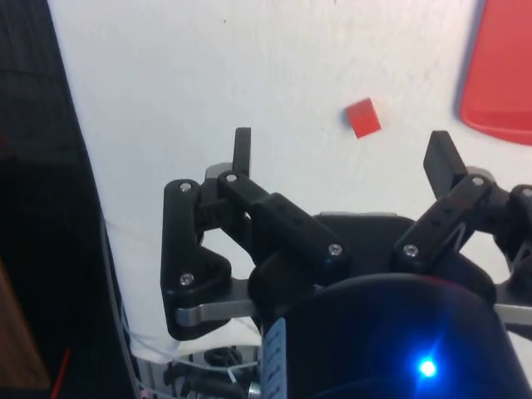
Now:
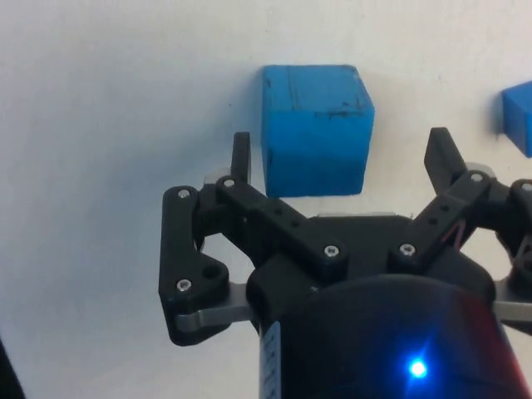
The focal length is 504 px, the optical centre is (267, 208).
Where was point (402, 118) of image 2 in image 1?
out of view
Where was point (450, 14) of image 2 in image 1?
out of view
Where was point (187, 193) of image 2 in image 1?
moved
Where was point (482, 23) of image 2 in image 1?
out of view
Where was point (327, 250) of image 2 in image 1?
moved
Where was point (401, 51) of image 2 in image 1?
out of view
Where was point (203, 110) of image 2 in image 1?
out of view
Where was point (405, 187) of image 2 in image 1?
out of view
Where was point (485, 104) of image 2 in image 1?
out of view
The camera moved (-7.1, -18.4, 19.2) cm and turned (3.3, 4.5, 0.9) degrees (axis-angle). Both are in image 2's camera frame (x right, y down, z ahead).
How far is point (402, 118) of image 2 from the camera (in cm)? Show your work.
Same point in image 1: out of view, so can't triangulate
Depth ≈ 29.6 cm
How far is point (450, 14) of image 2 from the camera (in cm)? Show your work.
Same point in image 1: out of view, so can't triangulate
Depth ≈ 26.2 cm
